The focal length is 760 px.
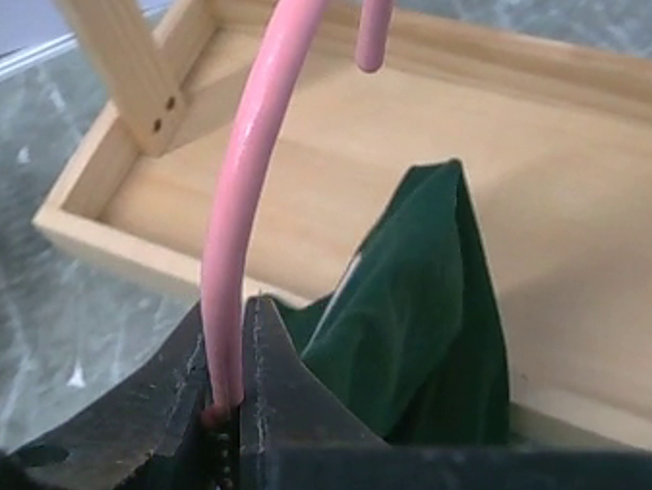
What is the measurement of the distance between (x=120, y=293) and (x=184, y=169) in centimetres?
10.2

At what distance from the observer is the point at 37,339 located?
1.663ft

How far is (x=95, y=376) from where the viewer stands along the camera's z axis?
1.604ft

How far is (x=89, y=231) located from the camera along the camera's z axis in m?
0.481

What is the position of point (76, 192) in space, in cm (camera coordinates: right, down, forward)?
(-16.9, -3.5, 50.2)

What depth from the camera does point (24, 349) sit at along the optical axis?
0.505 m

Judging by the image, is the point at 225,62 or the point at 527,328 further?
the point at 225,62

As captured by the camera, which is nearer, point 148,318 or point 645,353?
point 645,353

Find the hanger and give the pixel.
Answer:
(275, 113)

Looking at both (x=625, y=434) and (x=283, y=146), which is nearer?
(x=625, y=434)

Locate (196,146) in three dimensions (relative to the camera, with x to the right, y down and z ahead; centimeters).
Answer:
(-9.6, -7.3, 55.6)

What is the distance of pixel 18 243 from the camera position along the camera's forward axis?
1.793 feet

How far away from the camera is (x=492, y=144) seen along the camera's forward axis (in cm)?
52.3

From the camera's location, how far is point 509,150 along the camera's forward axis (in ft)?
1.702

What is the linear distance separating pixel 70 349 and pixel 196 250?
0.351 ft

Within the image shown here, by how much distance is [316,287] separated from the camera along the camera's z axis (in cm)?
49.1

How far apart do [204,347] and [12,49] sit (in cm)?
62.5

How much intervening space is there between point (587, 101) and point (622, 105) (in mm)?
22
